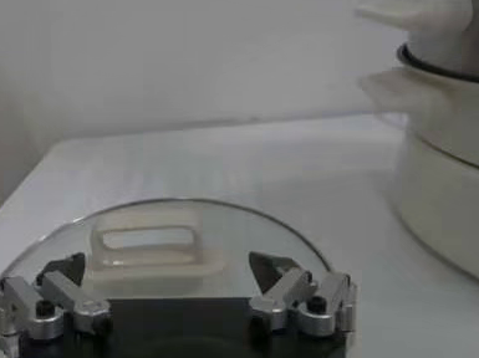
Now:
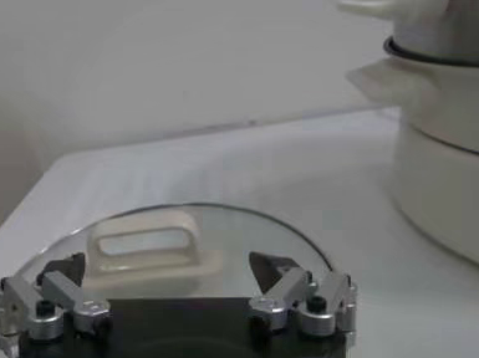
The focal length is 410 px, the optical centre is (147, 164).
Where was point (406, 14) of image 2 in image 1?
[427, 26]
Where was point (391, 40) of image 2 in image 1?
[405, 49]
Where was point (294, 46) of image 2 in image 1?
[300, 46]
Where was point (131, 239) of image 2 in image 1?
[133, 233]
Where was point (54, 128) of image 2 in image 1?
[53, 113]
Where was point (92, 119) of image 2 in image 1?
[93, 107]
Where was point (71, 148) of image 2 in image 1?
[70, 134]
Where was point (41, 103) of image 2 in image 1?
[42, 87]
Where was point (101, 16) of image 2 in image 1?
[108, 3]
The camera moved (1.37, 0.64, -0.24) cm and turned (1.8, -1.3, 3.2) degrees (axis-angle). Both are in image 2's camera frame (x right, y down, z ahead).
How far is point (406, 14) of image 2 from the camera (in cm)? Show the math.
In image 1: (427, 26)
Lens distortion: small
Corrected for the turn = (427, 26) rotated by (-1.8, 1.3, -3.2) degrees = (430, 22)
Parallax in x = 430 - 406 = 24 px
Pixels from centre = 430 - 147 = 283 px
Depth = (focal length * move right - pixels from centre * move ahead) / parallax = (410 * 1.37 - 283 * (-0.24)) / 24 = (561.7 - (-67.92)) / 24 = 629.62 / 24 = 26.2 cm
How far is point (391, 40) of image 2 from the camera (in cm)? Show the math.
In image 1: (405, 49)
Lens distortion: small
Corrected for the turn = (405, 49) rotated by (-1.8, 1.3, -3.2) degrees = (409, 47)
Parallax in x = 409 - 391 = 18 px
Pixels from centre = 409 - 147 = 262 px
Depth = (focal length * move right - pixels from centre * move ahead) / parallax = (410 * 1.37 - 262 * (-0.24)) / 18 = (561.7 - (-62.88)) / 18 = 624.58 / 18 = 34.7 cm
